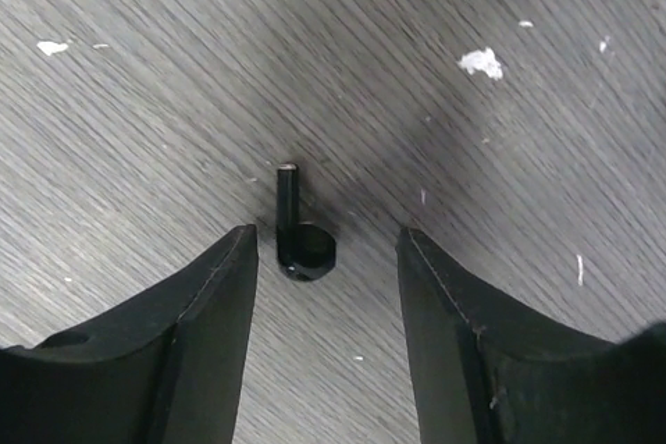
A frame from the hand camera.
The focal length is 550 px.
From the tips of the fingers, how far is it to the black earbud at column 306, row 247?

0.2 in

